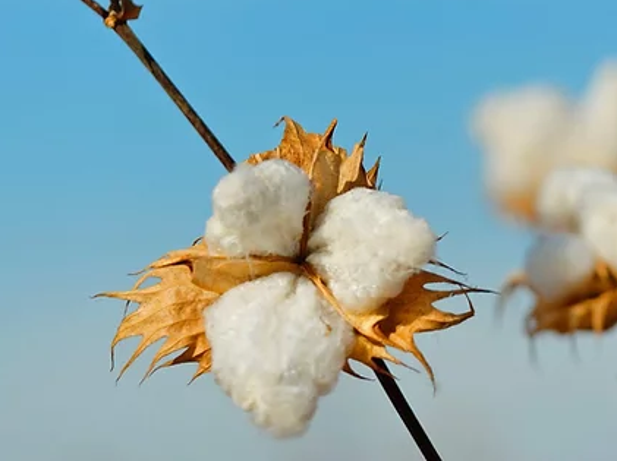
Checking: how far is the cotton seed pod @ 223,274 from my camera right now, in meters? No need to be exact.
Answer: 0.48 meters
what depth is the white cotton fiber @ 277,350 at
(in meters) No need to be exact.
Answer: 0.47 meters
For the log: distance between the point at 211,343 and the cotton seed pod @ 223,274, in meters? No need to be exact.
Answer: 0.02 meters
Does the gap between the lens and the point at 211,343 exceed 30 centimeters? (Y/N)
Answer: Y
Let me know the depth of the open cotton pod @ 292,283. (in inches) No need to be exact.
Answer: 19 inches
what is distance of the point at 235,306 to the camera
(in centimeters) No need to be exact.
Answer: 47 centimeters
